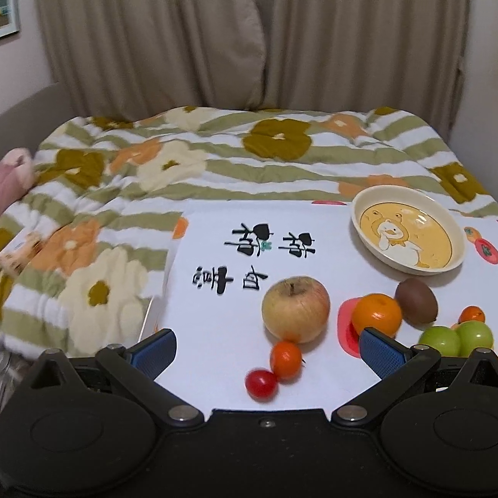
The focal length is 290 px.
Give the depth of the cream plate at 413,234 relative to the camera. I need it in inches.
Somewhere near 16.5 in.
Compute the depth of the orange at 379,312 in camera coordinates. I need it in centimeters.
Estimated at 28.9 cm.
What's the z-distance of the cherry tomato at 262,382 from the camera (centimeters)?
It's about 25.9 cm away.
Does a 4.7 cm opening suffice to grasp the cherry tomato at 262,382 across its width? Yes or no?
yes
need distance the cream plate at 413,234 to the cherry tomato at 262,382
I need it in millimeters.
Somewhere around 332 mm.
